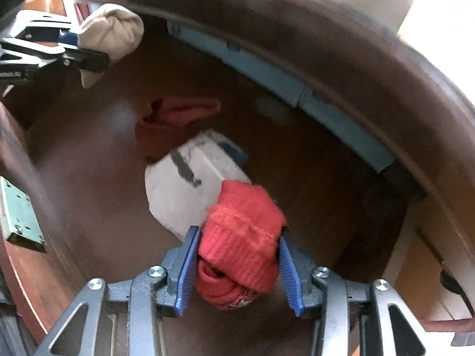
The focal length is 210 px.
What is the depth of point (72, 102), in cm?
19.7
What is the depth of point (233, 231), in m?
0.090
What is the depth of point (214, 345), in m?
0.114
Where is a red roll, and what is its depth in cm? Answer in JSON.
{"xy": [241, 243], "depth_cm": 8.9}
